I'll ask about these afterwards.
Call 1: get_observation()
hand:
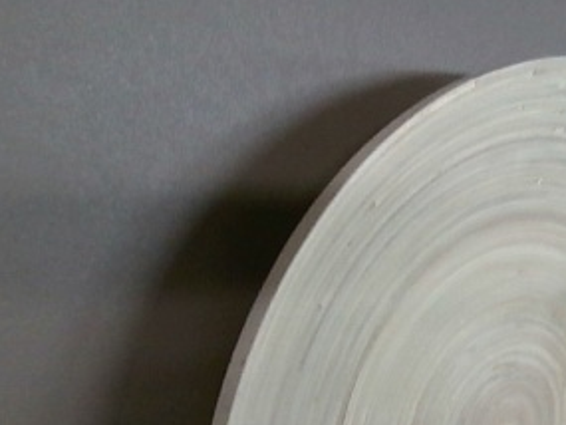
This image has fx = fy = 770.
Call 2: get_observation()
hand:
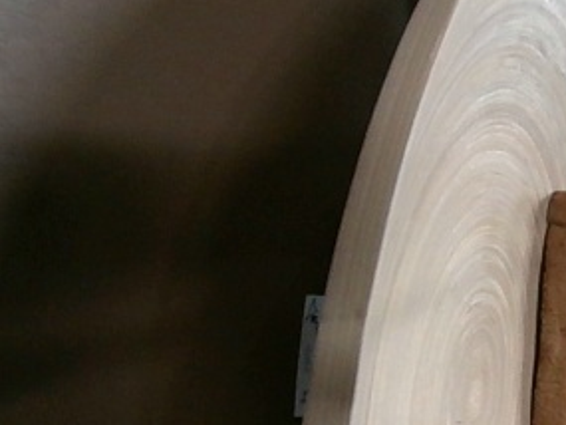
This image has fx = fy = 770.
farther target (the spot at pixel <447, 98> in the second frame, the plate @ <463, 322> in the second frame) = the plate @ <463, 322> in the second frame
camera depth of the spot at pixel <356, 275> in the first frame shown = 24 cm
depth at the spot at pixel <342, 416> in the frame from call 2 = 12 cm
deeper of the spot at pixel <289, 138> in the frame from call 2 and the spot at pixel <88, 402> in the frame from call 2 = the spot at pixel <289, 138> in the frame from call 2
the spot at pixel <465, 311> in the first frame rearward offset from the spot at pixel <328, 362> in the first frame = 4 cm
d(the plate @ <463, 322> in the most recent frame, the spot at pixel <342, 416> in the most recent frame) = 12 cm
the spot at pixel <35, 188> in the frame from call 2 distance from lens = 14 cm
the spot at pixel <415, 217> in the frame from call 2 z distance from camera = 19 cm
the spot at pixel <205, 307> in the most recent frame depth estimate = 18 cm
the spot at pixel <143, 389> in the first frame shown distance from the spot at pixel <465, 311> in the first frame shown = 12 cm
